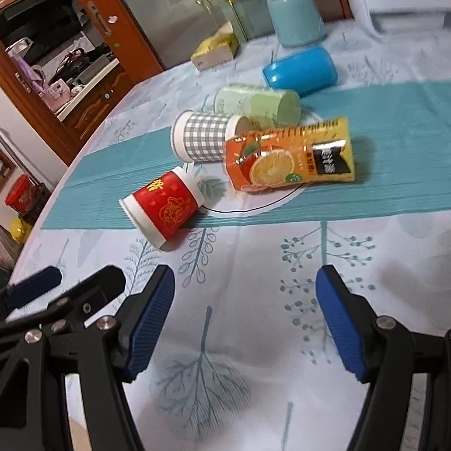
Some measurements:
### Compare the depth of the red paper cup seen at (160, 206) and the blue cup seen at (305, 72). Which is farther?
The blue cup

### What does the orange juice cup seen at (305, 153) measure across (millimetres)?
55 millimetres

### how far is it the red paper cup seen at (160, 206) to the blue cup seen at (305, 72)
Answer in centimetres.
27.1 centimetres

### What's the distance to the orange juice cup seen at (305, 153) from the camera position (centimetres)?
23.3 centimetres

